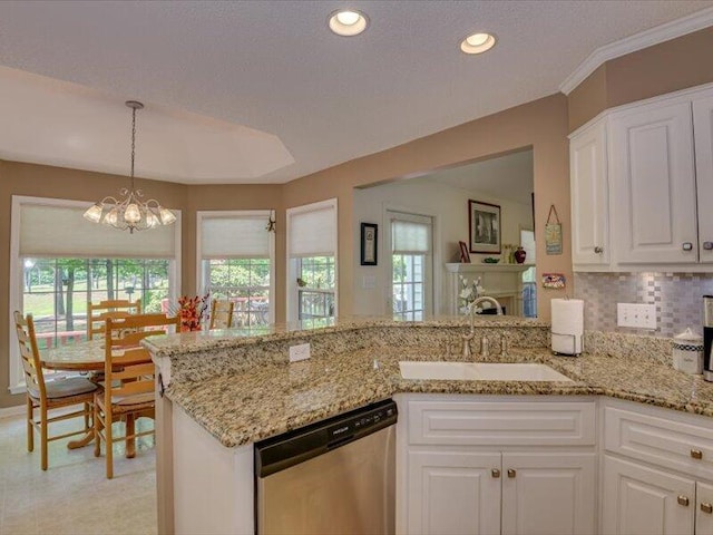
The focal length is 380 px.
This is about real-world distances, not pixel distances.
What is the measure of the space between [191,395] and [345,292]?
2.39m

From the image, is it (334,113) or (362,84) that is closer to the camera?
(362,84)

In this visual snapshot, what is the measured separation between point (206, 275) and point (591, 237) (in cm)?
408

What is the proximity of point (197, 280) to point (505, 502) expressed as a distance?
4011mm

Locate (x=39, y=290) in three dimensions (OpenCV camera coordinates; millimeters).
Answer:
(-3102, 224, 3738)

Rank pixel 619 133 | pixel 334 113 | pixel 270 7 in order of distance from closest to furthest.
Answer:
pixel 270 7 → pixel 619 133 → pixel 334 113

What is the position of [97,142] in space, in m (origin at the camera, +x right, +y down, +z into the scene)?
(-2.46, -1.19, 3.63)

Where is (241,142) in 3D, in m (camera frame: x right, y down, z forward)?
(-1.24, -1.35, 4.11)

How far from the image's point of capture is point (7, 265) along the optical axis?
11.6 ft

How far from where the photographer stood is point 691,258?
1.68 metres

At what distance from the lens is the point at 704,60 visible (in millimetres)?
1694

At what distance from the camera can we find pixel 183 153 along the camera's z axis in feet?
13.5

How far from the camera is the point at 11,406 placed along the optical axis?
3580mm

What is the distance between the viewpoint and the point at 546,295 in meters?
2.35

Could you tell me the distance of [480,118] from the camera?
269cm

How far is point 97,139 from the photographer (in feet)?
11.9

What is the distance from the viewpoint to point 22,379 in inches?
144

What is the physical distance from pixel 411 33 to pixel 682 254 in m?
1.56

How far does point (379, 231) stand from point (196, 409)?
289 centimetres

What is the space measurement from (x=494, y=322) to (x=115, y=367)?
101 inches

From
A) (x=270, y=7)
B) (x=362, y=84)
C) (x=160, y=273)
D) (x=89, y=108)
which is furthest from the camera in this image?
(x=160, y=273)

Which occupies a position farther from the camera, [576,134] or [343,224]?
[343,224]

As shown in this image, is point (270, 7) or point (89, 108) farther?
point (89, 108)
